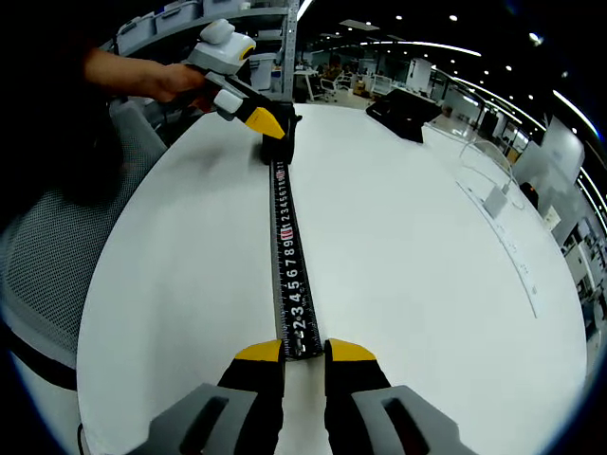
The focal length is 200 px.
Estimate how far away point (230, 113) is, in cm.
16.6
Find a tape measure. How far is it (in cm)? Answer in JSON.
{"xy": [302, 343], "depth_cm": 11.0}
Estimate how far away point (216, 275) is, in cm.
15.5
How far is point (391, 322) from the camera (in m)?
0.139
